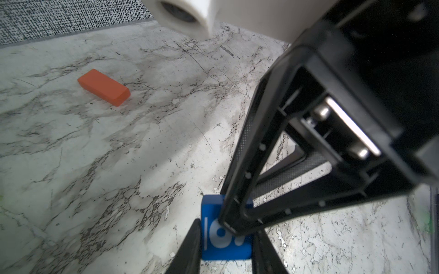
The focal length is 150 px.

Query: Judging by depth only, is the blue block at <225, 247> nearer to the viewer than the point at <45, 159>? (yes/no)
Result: yes
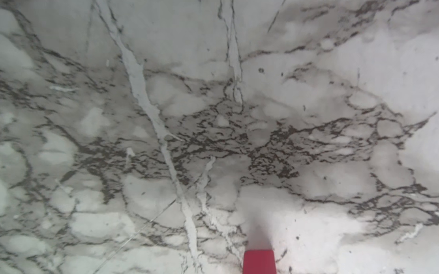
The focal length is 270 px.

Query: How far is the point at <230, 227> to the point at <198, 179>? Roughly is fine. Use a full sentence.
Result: The distance of the point at <230, 227> from the point at <198, 179> is about 28mm.
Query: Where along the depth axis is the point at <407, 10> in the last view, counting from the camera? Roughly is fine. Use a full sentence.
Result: From the look of it, the point at <407, 10> in the last view is 115mm from the camera.
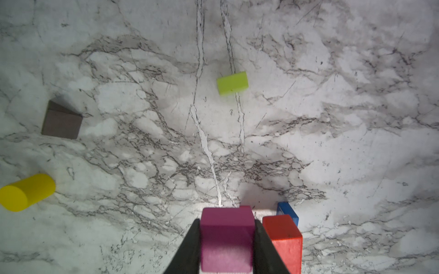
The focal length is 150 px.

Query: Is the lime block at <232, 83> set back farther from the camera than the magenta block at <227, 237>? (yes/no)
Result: yes
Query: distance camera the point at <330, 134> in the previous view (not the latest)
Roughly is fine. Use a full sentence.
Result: The distance between the lens and the point at <330, 134> in the previous view (not the latest) is 123mm.
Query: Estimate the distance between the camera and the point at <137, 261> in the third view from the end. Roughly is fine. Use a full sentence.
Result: The camera sees the point at <137, 261> in the third view from the end at a depth of 165mm.
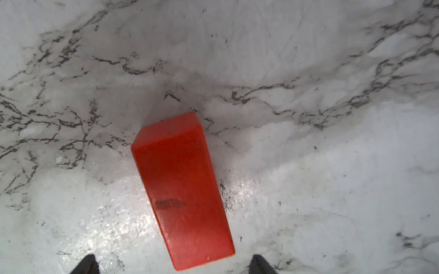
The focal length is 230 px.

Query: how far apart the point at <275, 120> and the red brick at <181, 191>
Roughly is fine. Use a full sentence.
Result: The segment joining the point at <275, 120> and the red brick at <181, 191> has a length of 61mm.
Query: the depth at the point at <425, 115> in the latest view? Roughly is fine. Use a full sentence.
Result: Looking through the camera, the point at <425, 115> in the latest view is about 139mm away.
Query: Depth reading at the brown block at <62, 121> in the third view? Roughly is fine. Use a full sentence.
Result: Relative to the camera, the brown block at <62, 121> in the third view sits at a depth of 170mm.
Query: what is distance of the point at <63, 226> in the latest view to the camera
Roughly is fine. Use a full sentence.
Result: Looking through the camera, the point at <63, 226> in the latest view is about 117mm away.
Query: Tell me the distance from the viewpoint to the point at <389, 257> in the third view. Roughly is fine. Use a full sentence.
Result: The camera is separated from the point at <389, 257> in the third view by 239mm.
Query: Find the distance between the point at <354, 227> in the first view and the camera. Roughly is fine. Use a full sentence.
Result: Relative to the camera, the point at <354, 227> in the first view sits at a depth of 258mm.
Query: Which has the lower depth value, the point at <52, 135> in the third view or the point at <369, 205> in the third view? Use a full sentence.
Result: When the point at <52, 135> in the third view and the point at <369, 205> in the third view are compared by distance to the camera, the closer is the point at <52, 135> in the third view.
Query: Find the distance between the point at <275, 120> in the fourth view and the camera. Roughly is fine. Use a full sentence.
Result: In camera coordinates, the point at <275, 120> in the fourth view has a depth of 124mm.
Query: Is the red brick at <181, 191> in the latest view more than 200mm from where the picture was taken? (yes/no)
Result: no
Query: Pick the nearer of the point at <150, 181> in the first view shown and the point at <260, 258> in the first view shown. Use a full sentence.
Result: The point at <150, 181> in the first view shown and the point at <260, 258> in the first view shown differ in depth, and the closer of them is the point at <260, 258> in the first view shown.
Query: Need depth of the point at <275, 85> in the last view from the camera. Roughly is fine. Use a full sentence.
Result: The camera is separated from the point at <275, 85> in the last view by 119mm.
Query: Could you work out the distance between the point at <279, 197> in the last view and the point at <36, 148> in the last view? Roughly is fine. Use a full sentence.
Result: The point at <36, 148> in the last view lies at a distance from the point at <279, 197> in the last view of about 134mm.
